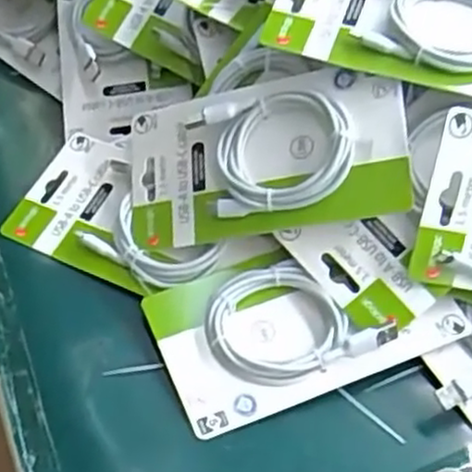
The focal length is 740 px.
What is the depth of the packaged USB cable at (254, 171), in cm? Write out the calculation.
Edges: (131, 178), (407, 134)
Real size ≈ 17.4 cm
Apparent size = √((407 - 131)² + (178 - 134)²) = 279 px
Depth = focal length · real size / apparent size = 740 · 17.4 / 279 = 46.2 cm
